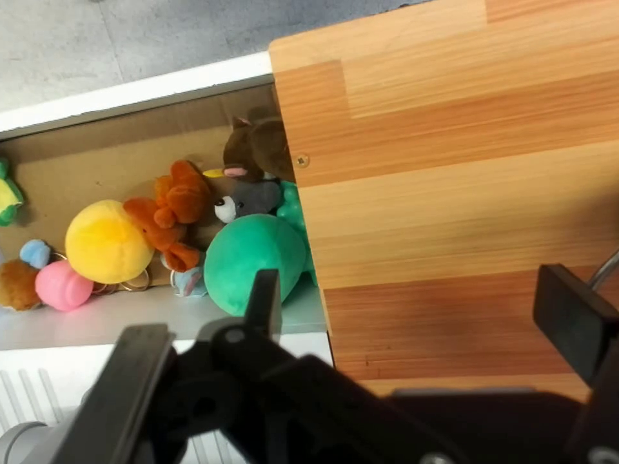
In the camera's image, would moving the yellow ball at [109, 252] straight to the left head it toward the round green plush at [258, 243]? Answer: No
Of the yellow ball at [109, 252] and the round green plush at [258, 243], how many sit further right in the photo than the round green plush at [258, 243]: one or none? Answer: None
